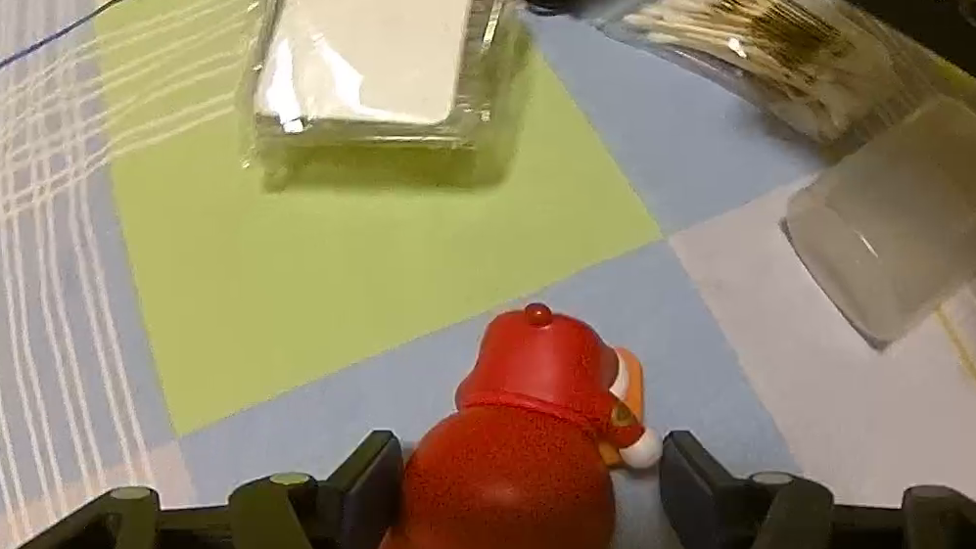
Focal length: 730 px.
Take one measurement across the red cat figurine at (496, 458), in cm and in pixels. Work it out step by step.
Real size: about 3.9 cm
Endpoints: (424, 436), (613, 495)
Apparent size = sqrt((613 - 424)^2 + (495 - 436)^2) = 198 px
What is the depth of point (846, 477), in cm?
18.3
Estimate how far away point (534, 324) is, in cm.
15.6
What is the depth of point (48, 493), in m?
0.164
